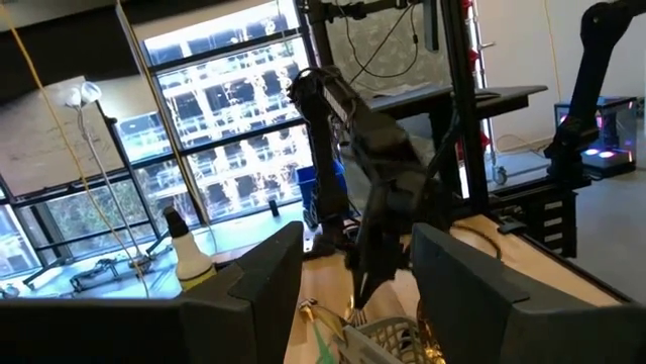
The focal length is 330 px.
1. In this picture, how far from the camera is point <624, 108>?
Approx. 2533 millimetres.
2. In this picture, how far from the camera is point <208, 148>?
Approx. 3335 millimetres.
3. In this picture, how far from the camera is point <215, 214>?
Approx. 3513 millimetres.
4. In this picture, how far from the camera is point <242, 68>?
Approx. 3189 millimetres.
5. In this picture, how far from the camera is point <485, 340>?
Approx. 66 millimetres.
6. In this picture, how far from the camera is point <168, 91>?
Approx. 3178 millimetres.
